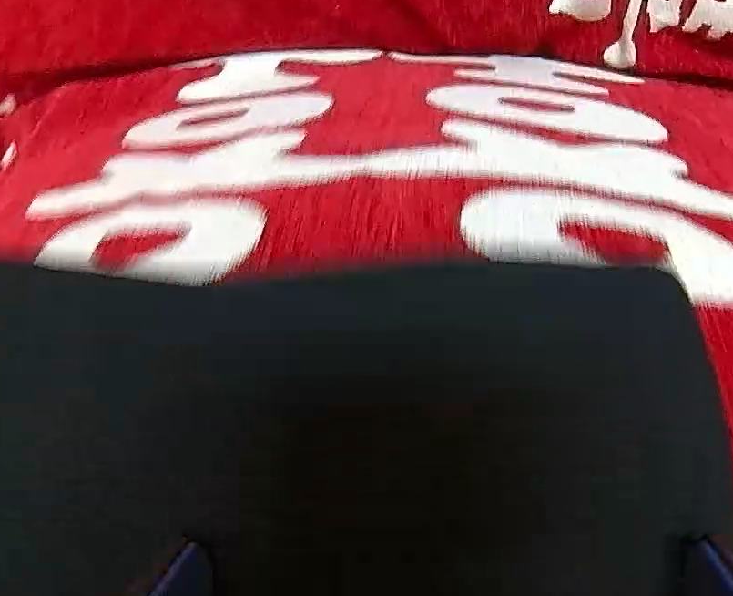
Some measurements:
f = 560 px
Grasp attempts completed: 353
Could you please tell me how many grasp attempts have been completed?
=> 353 grasp attempts
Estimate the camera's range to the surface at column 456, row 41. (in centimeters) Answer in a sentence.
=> The estimated depth of the surface at column 456, row 41 from the camera is 39.3 centimeters.
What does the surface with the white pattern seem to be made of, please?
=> Fabric
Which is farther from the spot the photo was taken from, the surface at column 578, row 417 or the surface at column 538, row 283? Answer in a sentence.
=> Comparing the surface at column 578, row 417 with the surface at column 538, row 283, the object at greater depth is the surface at column 538, row 283.
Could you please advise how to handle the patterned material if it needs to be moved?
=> Grip a loose fold gently and lift slowly so that it doesn't snag or stretch.
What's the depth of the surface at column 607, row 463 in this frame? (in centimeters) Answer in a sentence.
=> The surface at column 607, row 463 is at a depth of 11.8 centimeters.
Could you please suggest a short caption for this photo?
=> Dark object over patterned red surface
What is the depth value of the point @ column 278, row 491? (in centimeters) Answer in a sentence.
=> As far as I can tell, the point @ column 278, row 491 is 12.5 centimeters from the camera.
